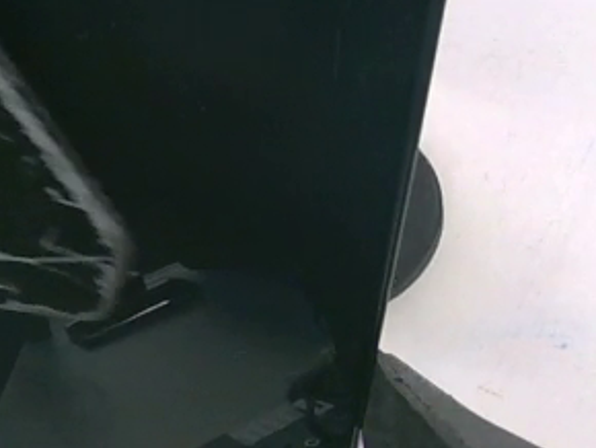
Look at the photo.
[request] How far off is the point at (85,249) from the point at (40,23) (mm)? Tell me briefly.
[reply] It's about 31 millimetres.
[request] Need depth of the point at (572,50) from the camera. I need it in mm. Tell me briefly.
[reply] Looks like 442 millimetres.
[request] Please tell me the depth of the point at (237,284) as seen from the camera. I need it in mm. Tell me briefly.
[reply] It's about 129 millimetres away.
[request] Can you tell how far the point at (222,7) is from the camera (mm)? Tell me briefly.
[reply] It's about 106 millimetres away.
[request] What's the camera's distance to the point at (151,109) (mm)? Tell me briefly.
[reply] 112 millimetres from the camera.
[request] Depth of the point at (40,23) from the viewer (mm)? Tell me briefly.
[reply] 104 millimetres.
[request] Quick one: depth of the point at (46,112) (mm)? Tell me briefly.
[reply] I'd say 111 millimetres.
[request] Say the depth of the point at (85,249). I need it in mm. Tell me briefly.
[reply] I'd say 103 millimetres.
